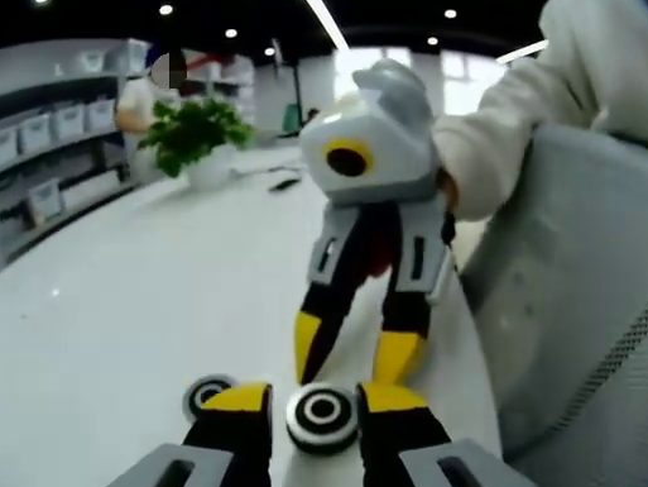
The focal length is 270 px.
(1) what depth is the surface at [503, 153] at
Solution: I'd estimate 20.7 centimeters.
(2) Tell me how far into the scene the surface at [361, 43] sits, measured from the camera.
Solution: Looks like 408.3 centimeters.
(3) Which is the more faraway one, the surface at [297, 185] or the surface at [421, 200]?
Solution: The surface at [297, 185] is farther.
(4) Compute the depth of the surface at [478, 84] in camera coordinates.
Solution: The camera is 382.0 centimeters from the surface at [478, 84].
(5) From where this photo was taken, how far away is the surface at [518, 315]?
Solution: I'd say 18.8 centimeters.
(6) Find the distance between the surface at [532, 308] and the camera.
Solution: Approximately 17.6 centimeters.
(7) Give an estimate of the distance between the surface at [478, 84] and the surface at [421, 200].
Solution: About 555.3 centimeters.
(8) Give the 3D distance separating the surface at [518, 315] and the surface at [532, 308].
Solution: Estimated: 1.6 centimeters.
